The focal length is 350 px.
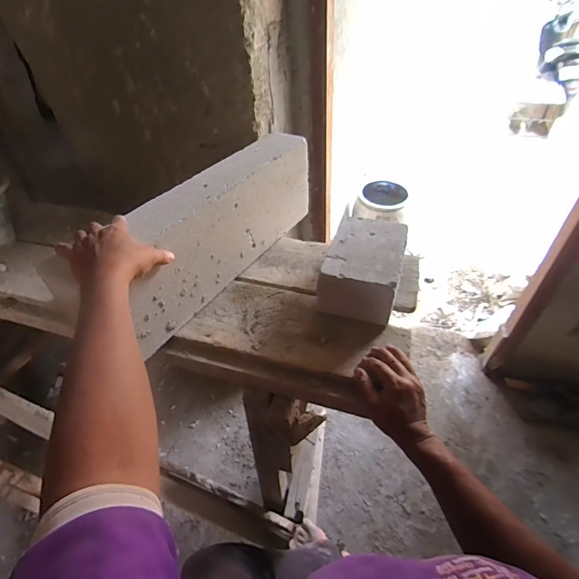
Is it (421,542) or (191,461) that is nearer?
(421,542)

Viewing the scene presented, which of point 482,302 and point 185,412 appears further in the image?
point 482,302

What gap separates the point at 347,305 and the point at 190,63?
27.20 inches

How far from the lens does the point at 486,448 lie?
52.90 inches

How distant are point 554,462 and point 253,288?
1.300 metres

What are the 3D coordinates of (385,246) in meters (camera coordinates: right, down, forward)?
(0.177, -0.079, 0.652)

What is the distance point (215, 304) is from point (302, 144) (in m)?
0.401

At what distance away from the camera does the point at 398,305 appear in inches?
25.96

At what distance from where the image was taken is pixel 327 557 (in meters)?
0.904

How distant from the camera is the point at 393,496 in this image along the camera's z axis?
1294 mm

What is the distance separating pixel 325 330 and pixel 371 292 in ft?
0.353

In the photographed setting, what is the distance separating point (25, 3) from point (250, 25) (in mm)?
543

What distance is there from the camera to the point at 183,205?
59.6cm

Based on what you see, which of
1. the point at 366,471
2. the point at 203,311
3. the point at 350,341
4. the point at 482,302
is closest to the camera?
the point at 350,341

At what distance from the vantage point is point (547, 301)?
4.044 feet

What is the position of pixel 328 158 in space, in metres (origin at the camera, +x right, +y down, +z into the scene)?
(0.140, -0.468, 1.267)

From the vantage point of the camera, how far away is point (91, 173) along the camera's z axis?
4.066 feet

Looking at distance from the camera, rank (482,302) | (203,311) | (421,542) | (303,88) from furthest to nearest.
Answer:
(482,302), (421,542), (303,88), (203,311)

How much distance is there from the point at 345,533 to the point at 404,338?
1.016m

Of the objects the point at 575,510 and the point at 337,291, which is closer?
the point at 337,291

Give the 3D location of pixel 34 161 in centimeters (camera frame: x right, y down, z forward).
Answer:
(-109.0, -54.4, 150.9)

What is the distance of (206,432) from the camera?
156.7 centimetres

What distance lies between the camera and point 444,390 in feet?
5.088
